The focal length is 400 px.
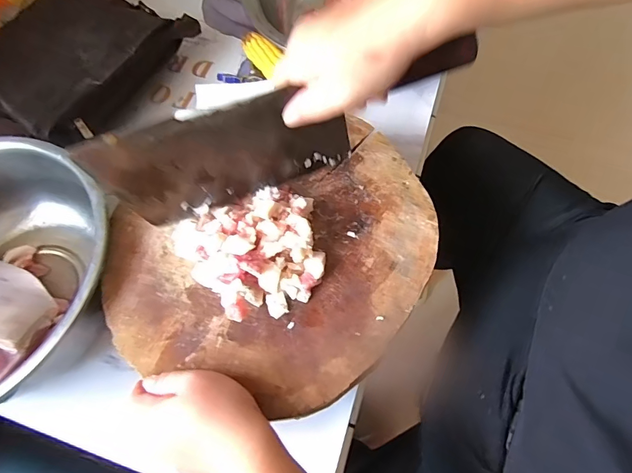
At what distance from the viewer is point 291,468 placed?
277 mm

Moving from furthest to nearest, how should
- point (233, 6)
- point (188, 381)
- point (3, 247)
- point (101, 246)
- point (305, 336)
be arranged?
point (233, 6)
point (3, 247)
point (101, 246)
point (305, 336)
point (188, 381)

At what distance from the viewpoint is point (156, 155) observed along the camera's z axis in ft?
0.995

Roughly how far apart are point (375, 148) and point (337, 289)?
0.156 m

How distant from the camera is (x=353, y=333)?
0.340m

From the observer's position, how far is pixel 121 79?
53.2 cm

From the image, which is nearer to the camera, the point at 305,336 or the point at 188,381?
the point at 188,381

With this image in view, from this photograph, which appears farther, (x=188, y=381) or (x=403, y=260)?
(x=403, y=260)

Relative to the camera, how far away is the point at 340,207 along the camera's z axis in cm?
39.1

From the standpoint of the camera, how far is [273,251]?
34.5cm

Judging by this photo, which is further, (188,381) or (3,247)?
(3,247)

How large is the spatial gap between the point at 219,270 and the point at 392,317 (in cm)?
15.2

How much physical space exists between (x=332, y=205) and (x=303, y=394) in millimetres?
172

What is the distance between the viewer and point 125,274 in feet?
1.262

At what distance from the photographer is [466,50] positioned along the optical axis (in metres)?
0.280

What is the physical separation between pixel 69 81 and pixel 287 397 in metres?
0.480

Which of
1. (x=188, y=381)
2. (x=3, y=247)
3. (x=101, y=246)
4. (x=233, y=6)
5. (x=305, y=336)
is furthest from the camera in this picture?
(x=233, y=6)

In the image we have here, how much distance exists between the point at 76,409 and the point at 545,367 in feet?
1.479

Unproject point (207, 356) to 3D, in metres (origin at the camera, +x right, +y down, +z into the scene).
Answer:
(-0.090, 0.101, 0.349)

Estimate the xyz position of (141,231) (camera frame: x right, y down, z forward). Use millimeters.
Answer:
(-168, -5, 404)

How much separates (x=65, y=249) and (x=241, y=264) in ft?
0.991

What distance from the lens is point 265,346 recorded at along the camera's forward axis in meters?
0.347

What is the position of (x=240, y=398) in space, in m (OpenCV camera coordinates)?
(-0.055, 0.121, 0.309)
